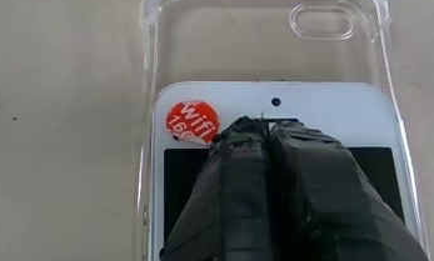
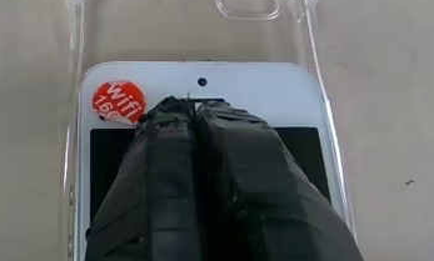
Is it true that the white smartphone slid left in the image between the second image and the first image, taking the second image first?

no

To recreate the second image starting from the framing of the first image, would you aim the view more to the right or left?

right

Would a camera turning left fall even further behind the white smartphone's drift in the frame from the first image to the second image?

no

